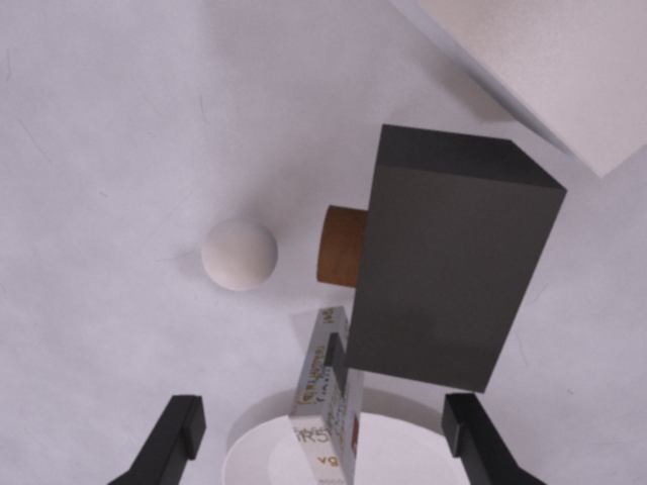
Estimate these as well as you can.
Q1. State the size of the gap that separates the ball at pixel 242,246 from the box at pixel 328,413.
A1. 0.042 m

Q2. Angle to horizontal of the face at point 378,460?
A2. 0 deg

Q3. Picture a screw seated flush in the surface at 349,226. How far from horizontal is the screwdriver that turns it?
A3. 32 deg

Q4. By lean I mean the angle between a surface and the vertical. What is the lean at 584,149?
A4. 89 deg

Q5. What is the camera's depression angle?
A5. 61 deg

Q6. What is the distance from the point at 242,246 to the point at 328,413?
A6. 0.090 m

